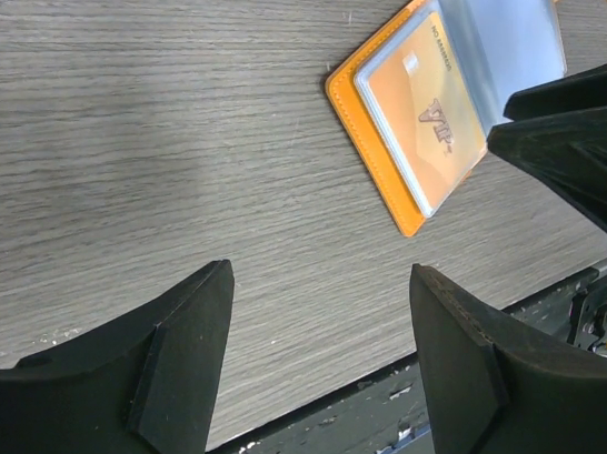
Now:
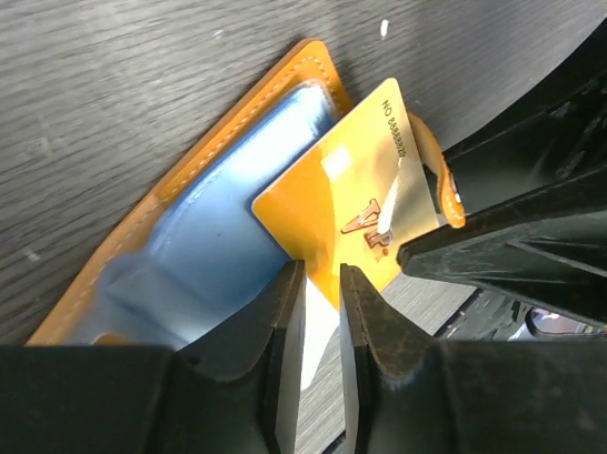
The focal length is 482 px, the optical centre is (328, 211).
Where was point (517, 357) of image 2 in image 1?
on the gripper
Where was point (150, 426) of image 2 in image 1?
on the gripper
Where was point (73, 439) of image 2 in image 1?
on the gripper
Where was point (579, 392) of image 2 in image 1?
on the gripper
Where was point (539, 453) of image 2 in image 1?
on the gripper
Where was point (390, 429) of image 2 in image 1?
on the gripper
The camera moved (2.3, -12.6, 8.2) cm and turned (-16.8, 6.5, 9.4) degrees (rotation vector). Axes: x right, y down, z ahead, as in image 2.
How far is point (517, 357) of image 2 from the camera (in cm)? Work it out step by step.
Match in image 1: it moves with the camera, so can't triangulate
Estimated depth ~ 3.3 cm
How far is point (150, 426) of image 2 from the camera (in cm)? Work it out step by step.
Match in image 1: it moves with the camera, so can't triangulate
Estimated depth ~ 3.3 cm
